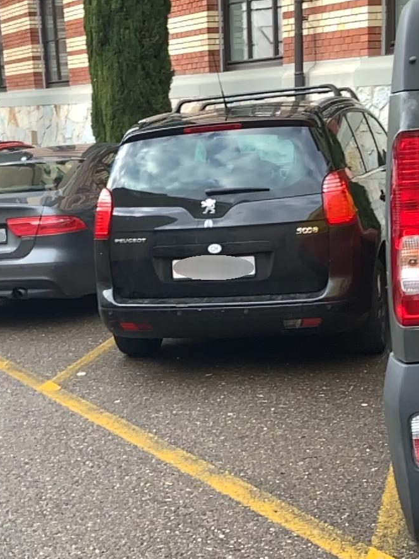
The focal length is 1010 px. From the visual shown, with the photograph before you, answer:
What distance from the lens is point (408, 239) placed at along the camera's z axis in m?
3.00

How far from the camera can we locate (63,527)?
155 inches

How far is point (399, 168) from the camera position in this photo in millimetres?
2979

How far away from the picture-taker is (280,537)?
147 inches

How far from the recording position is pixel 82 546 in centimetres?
377

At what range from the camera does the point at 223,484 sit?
4.28 metres

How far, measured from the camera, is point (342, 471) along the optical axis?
437 centimetres
